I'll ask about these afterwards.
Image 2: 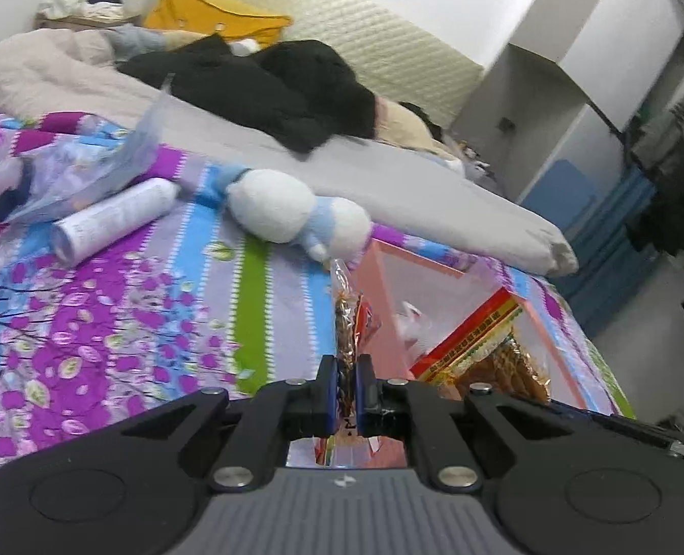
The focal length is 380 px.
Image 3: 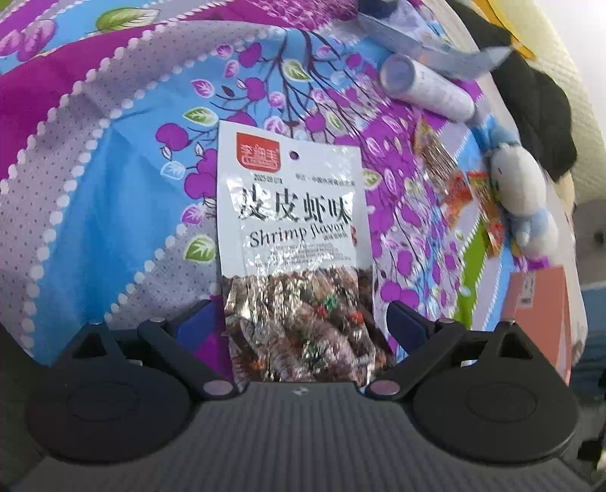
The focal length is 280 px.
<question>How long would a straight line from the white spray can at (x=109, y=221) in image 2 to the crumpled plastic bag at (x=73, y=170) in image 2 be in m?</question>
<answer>0.111</answer>
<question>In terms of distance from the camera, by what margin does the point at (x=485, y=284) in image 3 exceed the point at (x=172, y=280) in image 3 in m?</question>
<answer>0.206</answer>
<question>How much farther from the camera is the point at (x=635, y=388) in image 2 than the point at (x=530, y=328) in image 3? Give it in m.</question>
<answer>1.576</answer>
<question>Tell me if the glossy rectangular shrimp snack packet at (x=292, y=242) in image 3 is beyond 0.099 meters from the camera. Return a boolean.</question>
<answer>true</answer>
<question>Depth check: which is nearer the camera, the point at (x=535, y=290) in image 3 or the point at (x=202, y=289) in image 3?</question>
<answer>point at (x=202, y=289) in image 3</answer>
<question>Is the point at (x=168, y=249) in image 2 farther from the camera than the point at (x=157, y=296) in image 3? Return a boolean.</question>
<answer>true</answer>
